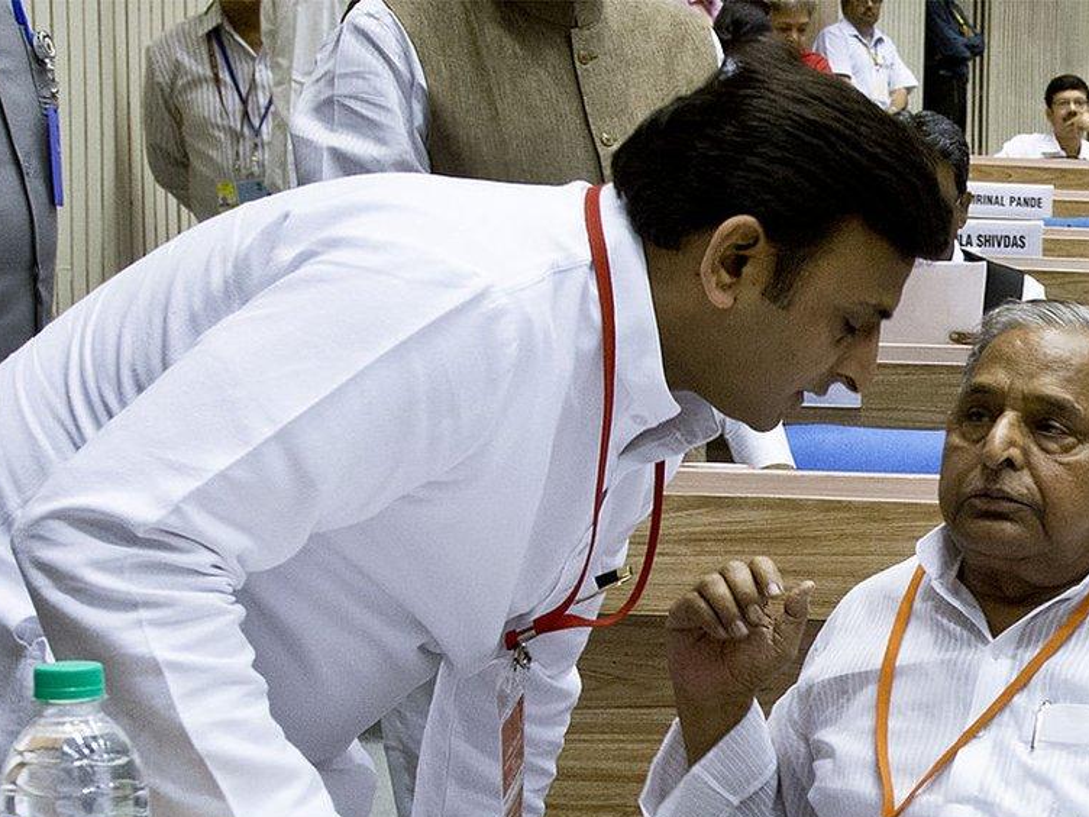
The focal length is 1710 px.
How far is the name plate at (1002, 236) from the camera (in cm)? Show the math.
Endpoints: (960, 238), (1043, 239)
Actual size ≈ 28.2 cm
Apparent size = √((1043 − 960)² + (239 − 238)²) = 83 px
Distance from the camera = focal length × actual size / apparent size = 1710 × 28.2 / 83 = 581.0 cm
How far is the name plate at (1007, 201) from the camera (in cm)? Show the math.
Endpoints: (970, 200), (1053, 202)
Actual size ≈ 36.1 cm
Apparent size = √((1053 − 970)² + (202 − 200)²) = 83 px
Distance from the camera = focal length × actual size / apparent size = 1710 × 36.1 / 83 = 743.7 cm
